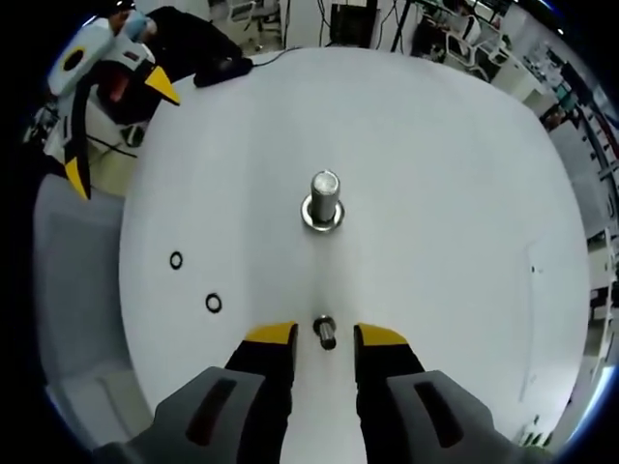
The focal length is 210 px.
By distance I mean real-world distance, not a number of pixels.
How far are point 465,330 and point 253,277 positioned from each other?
226 millimetres

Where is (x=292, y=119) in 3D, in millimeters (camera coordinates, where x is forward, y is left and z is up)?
(219, 29, 142)

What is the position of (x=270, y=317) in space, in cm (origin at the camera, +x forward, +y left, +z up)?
(16.6, 4.0, -7.1)

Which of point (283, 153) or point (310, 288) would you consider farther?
point (283, 153)

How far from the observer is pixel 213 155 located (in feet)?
0.68

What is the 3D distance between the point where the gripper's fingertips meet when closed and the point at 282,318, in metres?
0.05

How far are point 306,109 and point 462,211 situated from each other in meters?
0.23

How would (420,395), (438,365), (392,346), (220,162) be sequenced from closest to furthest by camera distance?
(420,395)
(392,346)
(438,365)
(220,162)

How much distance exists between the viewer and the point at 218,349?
0.16 meters

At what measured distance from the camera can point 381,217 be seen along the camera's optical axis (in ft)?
0.62

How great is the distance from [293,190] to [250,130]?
10.3 cm

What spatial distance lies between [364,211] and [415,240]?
0.06m

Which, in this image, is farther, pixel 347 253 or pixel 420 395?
pixel 347 253

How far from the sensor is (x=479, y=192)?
0.661ft

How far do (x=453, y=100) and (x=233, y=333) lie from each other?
0.47 meters

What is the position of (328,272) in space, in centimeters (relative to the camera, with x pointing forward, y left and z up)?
(17.7, -1.0, -3.1)

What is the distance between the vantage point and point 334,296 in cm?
17.2

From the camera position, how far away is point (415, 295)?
0.17 m

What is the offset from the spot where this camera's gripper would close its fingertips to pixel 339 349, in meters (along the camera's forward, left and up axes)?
(0.034, -0.016, -0.037)

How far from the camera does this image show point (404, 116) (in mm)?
227

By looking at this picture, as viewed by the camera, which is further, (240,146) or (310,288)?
(240,146)

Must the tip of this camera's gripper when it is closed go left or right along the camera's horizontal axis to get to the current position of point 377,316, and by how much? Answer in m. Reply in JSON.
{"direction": "right", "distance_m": 0.050}

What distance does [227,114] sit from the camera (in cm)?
22.3

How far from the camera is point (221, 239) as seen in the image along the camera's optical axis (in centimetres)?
18.3

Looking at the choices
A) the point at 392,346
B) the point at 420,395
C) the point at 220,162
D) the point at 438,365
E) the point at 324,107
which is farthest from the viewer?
the point at 324,107

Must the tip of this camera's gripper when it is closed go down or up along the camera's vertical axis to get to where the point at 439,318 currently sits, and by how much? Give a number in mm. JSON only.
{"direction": "down", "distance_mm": 19}

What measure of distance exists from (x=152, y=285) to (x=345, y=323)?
0.683 feet
